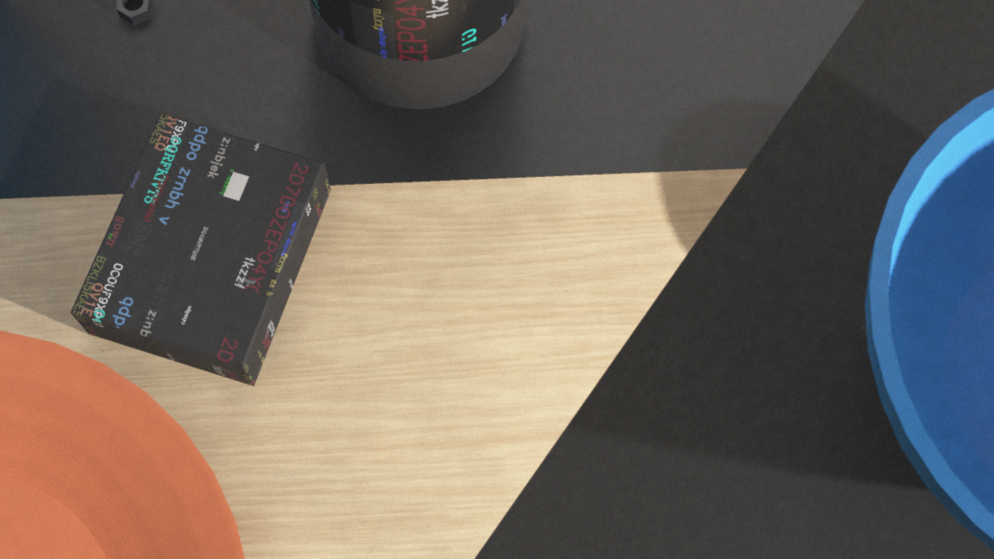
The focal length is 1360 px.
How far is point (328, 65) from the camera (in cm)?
56.1
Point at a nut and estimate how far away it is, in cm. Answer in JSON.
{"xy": [136, 14], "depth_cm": 55.9}
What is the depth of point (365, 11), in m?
0.490
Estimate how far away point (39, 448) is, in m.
0.495
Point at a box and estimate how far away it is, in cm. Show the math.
Location: (203, 249)
Edges: (159, 355), (244, 139)
Size in the image = √((244 − 159)² + (355 − 139)²) = 232 px
Actual size ≈ 8.8 cm
Distance from the camera = focal length × actual size / size in the image = 1360 × 8.8 / 232 = 51.6 cm
